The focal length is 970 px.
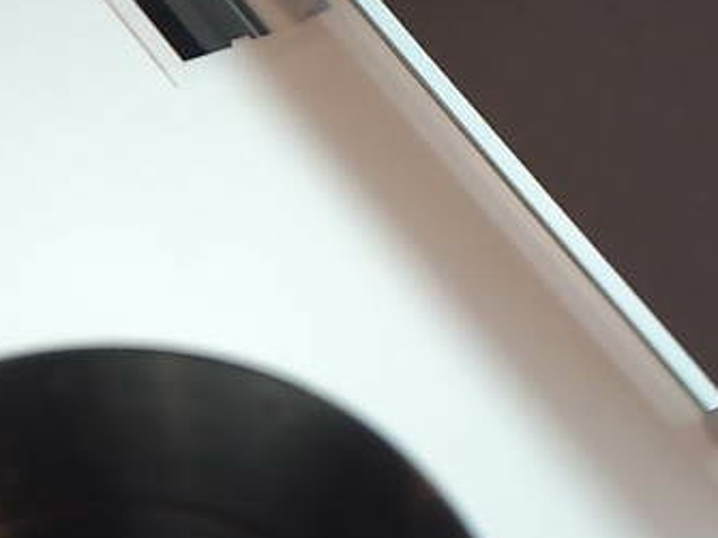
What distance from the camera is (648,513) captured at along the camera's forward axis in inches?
19.05

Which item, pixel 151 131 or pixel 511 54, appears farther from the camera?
pixel 511 54

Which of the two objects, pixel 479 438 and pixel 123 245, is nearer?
pixel 123 245

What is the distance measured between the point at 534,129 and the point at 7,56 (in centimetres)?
26.6

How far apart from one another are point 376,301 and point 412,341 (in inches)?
1.02

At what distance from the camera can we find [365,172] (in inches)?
20.11

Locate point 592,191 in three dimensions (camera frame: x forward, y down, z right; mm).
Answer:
(518, -39, 119)

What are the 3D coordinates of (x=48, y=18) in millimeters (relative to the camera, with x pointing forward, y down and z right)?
(456, -118, -146)

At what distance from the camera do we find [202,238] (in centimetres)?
43.2

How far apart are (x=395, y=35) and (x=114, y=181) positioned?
0.22 metres

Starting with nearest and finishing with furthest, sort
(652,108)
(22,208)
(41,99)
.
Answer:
(22,208), (41,99), (652,108)

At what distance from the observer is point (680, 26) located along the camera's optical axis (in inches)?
18.07

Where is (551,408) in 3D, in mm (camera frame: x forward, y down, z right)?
(488, 69, 95)

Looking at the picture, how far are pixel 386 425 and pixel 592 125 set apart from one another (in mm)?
189

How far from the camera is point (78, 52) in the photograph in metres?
0.45

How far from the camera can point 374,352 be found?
1.468 ft

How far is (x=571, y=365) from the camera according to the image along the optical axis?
512 mm

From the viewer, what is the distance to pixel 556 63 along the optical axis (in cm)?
50.2

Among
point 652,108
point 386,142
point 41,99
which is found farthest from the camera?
point 386,142

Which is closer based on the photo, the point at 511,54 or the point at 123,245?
the point at 123,245

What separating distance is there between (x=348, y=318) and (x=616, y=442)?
156 mm

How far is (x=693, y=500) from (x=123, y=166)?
0.33 m

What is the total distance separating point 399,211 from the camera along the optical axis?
1.667 ft
